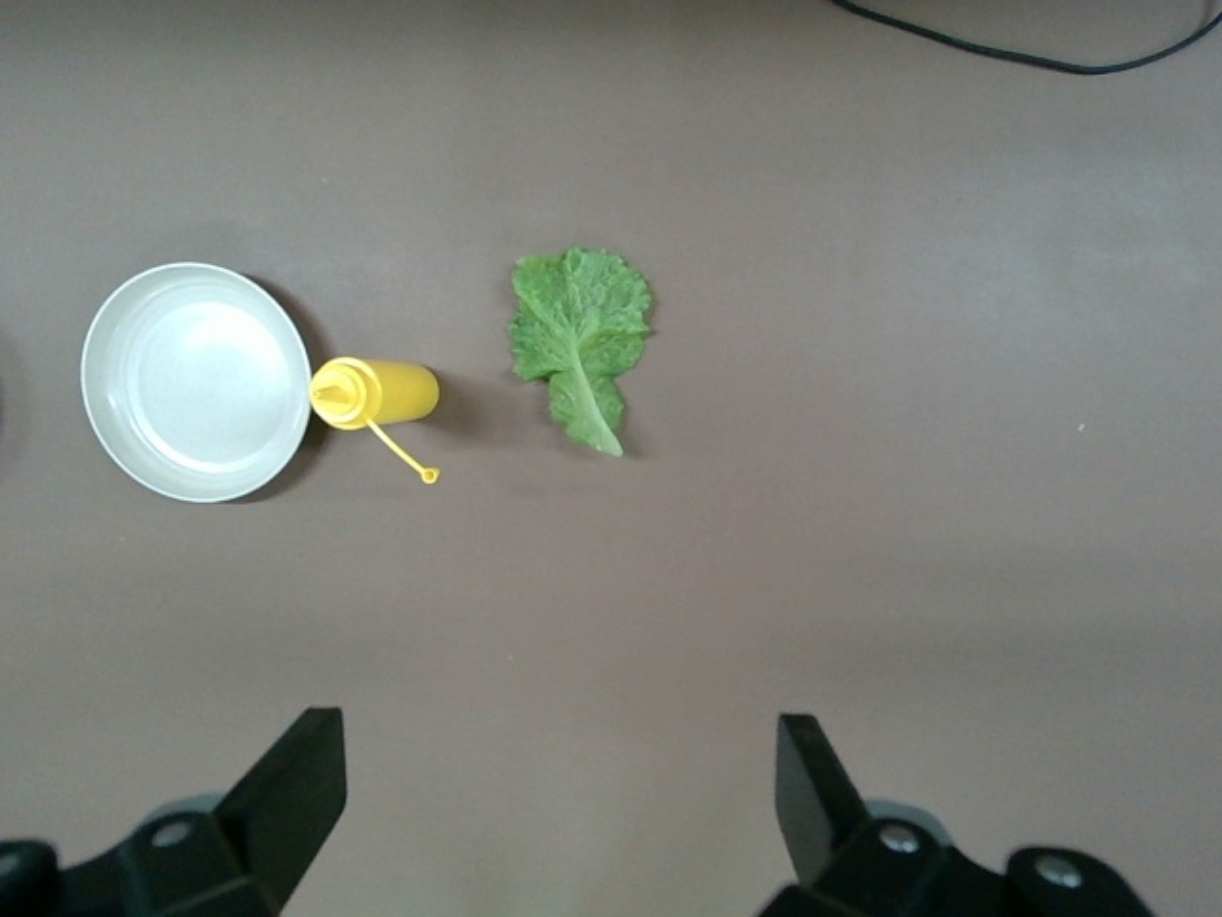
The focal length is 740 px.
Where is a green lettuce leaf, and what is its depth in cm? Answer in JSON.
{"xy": [579, 329], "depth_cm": 59.2}
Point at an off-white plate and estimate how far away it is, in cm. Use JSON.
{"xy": [193, 362], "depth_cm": 62.8}
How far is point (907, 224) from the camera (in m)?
0.59
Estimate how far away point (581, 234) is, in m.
0.60
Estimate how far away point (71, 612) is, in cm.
66.8
